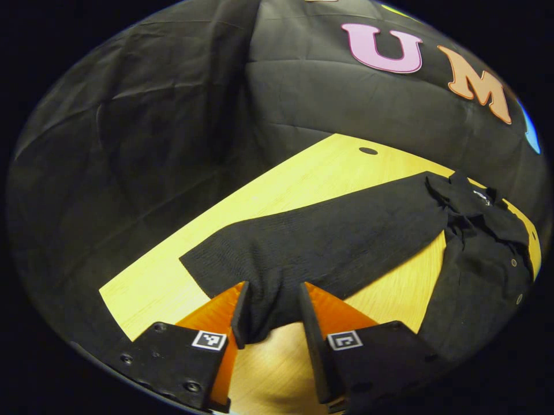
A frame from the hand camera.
Operator: Checking: how far is the spot at <231, 94> from my camera right now? No need to be exact.
Robot: Approx. 553mm
Operator: What's the depth of the sleeve seen at <323, 242> in this frame? No need to be exact.
Robot: Approx. 170mm
Operator: Compute the depth of the table seen at <283, 190> in camera coordinates. No need to be exact.
Robot: Approx. 251mm
Operator: Nearer to camera: the spot at <432, 199>, or the spot at <229, 219>?
Robot: The spot at <229, 219>
Operator: Tell me if the spot at <386, 295> is nearer to the camera than 60mm.
Robot: No
Operator: Give me the depth of the spot at <254, 335>. No need to be exact.
Robot: Approx. 97mm
